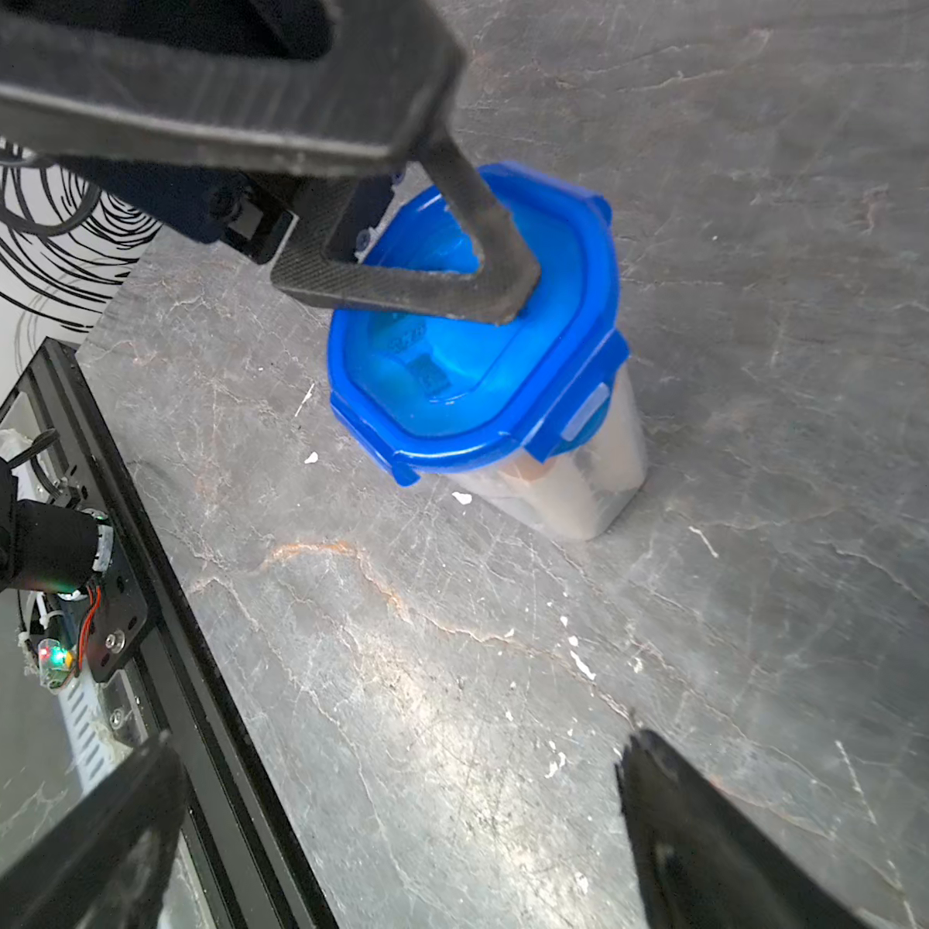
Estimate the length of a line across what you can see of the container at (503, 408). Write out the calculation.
Physical size: about 8.0 cm
Edge pixels: (330, 381), (624, 340)
Size in pixels = sqrt((624 - 330)^2 + (381 - 340)^2) = 297 px
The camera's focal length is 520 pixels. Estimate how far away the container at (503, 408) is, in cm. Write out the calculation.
Depth = focal length * physical size / size in pixels = 520 * 8.0 / 297 = 14.0 cm
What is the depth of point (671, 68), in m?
0.298
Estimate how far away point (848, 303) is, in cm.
22.3
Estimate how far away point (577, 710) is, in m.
0.231
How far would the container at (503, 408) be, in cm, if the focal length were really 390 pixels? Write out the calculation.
Depth = focal length * physical size / size in pixels = 390 * 8.0 / 297 = 10.5 cm
